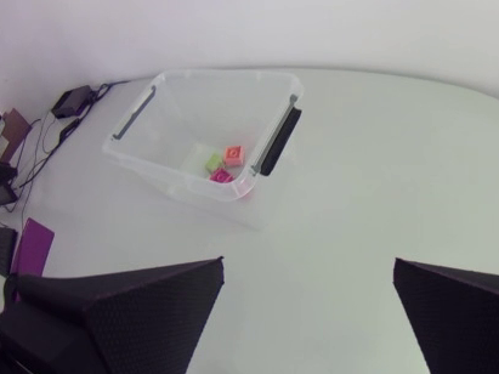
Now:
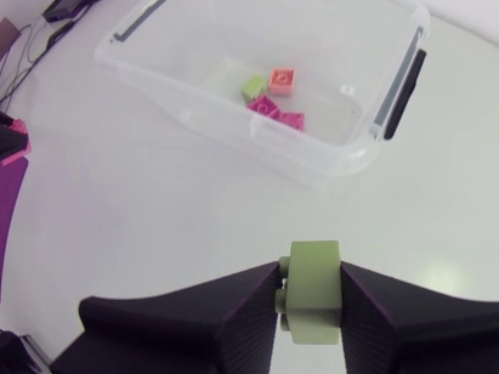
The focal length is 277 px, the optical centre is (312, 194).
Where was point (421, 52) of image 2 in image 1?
[296, 111]
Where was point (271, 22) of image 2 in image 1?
[216, 113]
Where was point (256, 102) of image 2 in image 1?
[216, 173]
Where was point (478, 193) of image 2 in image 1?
[403, 206]
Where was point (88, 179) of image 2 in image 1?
[104, 242]
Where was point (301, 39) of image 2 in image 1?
[238, 122]
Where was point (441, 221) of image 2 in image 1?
[368, 235]
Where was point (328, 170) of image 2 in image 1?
[228, 197]
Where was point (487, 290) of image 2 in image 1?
hidden
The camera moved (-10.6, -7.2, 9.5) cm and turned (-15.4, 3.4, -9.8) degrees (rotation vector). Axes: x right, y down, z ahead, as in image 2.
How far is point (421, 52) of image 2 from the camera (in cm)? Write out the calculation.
Same point in image 1: (296, 111)
Lens distortion: too large to triangulate
Estimated depth: about 19.8 cm
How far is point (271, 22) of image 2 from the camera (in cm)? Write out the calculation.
Same point in image 1: (216, 113)
Lens distortion: too large to triangulate
Estimated depth: about 28.7 cm
